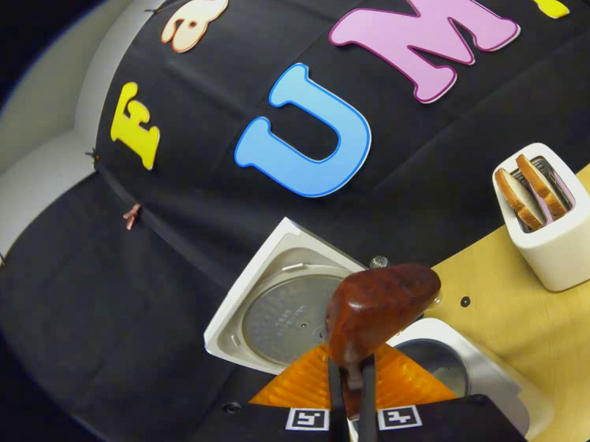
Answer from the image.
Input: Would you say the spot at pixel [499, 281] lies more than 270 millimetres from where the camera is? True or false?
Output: true
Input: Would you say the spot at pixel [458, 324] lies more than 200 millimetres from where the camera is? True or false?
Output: true
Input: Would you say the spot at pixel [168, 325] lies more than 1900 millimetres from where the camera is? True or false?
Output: false
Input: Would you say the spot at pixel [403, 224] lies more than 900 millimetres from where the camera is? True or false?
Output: false
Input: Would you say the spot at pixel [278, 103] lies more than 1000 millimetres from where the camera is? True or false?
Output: false
